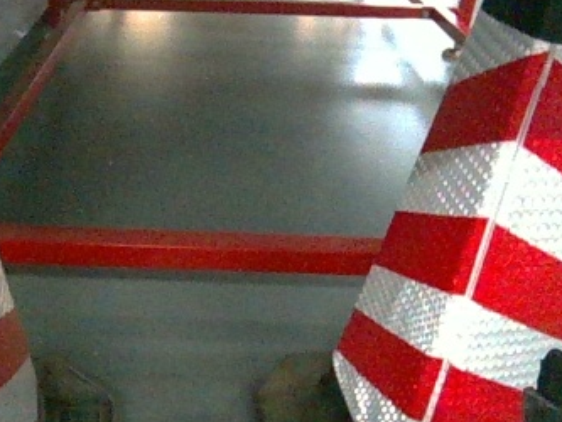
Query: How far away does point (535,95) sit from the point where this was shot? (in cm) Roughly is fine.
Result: 51 cm
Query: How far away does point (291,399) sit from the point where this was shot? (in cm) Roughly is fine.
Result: 84 cm
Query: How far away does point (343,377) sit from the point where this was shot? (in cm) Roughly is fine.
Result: 74 cm
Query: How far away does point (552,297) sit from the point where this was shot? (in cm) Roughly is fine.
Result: 59 cm
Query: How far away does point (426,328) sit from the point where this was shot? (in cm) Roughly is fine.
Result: 61 cm
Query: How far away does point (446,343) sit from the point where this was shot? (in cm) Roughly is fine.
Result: 59 cm
